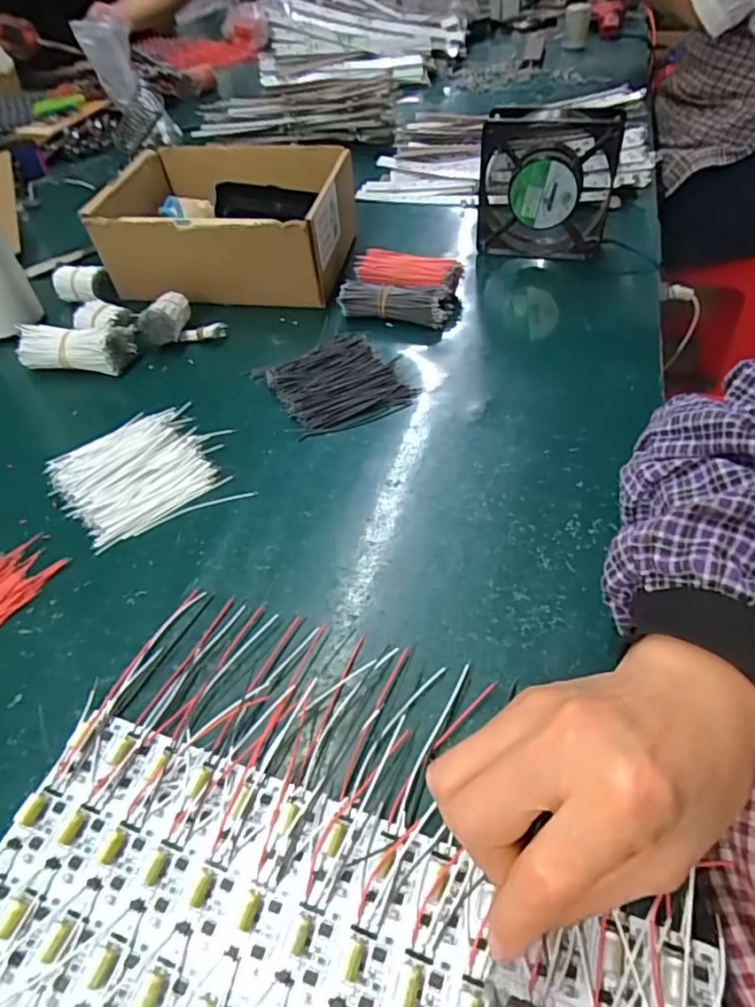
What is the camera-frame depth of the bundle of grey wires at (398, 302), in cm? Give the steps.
Edges: (337, 300), (458, 311)
Physical span parallel to the image plane: about 11.0 cm
Span in the image = sqrt((458 - 337)^2 + (311 - 300)^2) = 121 px
Focal length: about 580 px
Distance from the camera = focal length * physical span / span in the image = 580 * 11.0 / 121 = 52.7 cm
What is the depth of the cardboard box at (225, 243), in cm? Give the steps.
Edges: (80, 221), (356, 226)
Physical span parallel to the image plane: about 28.4 cm
Span in the image = sqrt((356 - 80)^2 + (226 - 221)^2) = 276 px
Distance from the camera = focal length * physical span / span in the image = 580 * 28.4 / 276 = 59.7 cm
